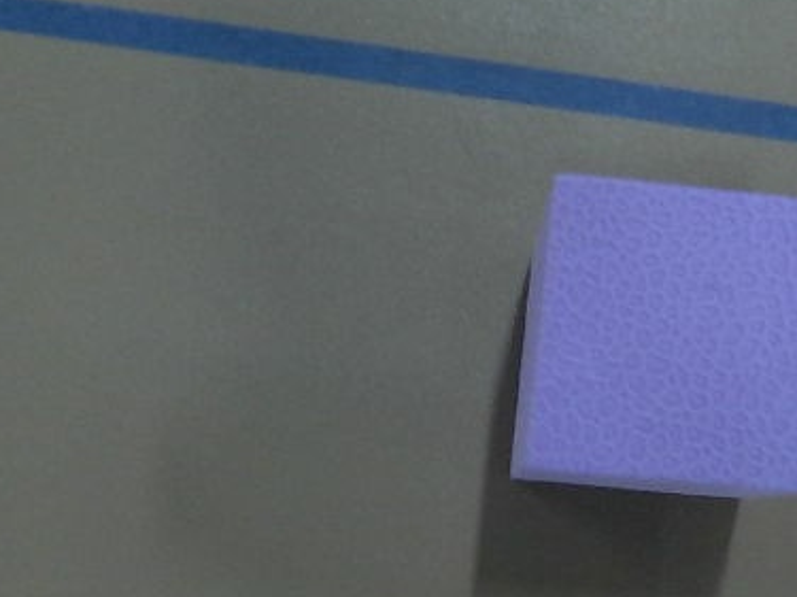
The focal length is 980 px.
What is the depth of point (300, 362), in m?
0.26
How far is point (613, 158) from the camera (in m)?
0.27
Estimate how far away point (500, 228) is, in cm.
26.2
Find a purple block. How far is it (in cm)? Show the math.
Position in the image: (676, 374)
Edge pixels: (668, 492), (696, 187)
Apparent span = sqrt((696 - 668)^2 + (492 - 187)^2) = 306 px
Real span: about 6.3 cm
Depth = focal length * real span / apparent span = 980 * 6.3 / 306 = 20.2 cm
